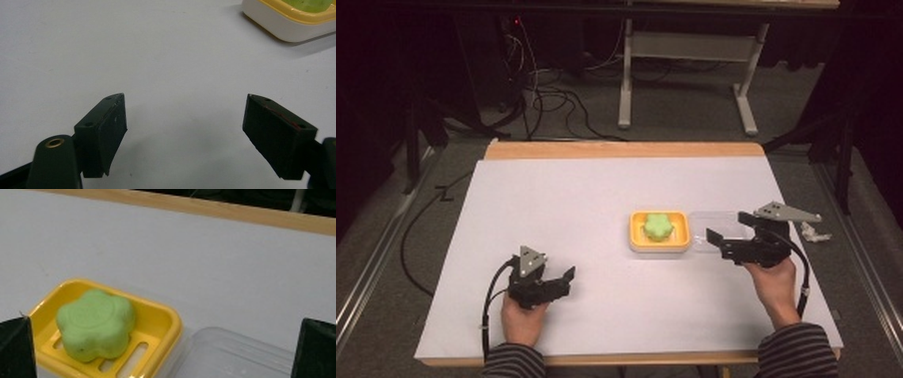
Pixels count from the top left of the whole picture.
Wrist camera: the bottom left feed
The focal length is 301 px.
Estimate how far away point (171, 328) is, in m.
0.232
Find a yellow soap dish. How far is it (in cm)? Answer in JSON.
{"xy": [159, 362], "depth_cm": 21.6}
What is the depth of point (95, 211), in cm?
45.8
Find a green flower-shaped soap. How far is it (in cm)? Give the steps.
Position in the image: (95, 322)
Edges: (58, 328), (135, 319)
Size in the image = √((135 - 58)² + (328 - 319)²) = 78 px
True size ≈ 6.4 cm
Distance from the camera = focal length · true size / size in the image = 301 · 6.4 / 78 = 24.7 cm
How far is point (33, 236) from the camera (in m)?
0.430
